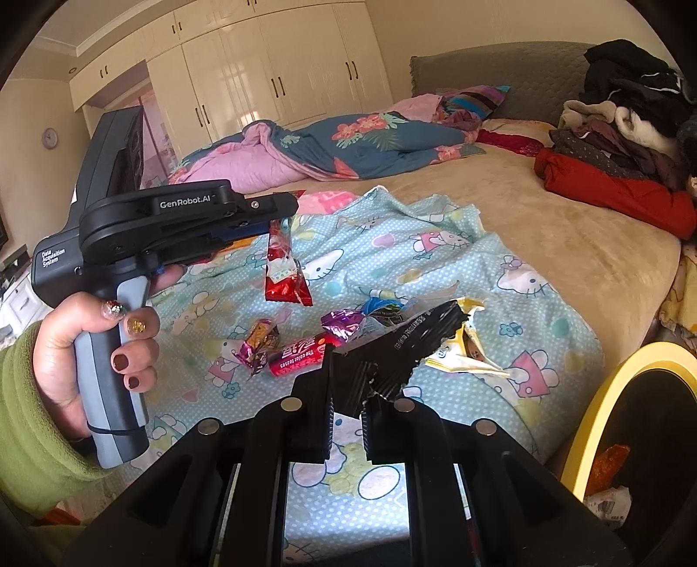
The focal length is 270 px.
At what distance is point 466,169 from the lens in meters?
0.737

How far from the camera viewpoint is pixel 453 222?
16.79 inches

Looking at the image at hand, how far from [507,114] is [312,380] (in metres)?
1.645

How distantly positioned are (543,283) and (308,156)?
931 millimetres

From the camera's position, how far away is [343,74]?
84.97 inches

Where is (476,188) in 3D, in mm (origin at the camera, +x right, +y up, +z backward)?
(338, 256, -607)

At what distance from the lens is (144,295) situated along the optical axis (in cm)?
12.3

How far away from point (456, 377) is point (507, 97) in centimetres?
158.2

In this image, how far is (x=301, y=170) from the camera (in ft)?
3.227

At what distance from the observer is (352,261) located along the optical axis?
402 millimetres

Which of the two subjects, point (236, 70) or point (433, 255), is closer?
point (433, 255)

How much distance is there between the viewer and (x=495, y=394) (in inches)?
7.93

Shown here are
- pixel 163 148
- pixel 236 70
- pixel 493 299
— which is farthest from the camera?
pixel 163 148

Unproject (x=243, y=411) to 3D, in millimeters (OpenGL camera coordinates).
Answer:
(-112, -135, -253)

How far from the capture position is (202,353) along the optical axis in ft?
1.112

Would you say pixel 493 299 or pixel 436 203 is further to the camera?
pixel 436 203

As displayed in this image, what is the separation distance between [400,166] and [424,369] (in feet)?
2.478
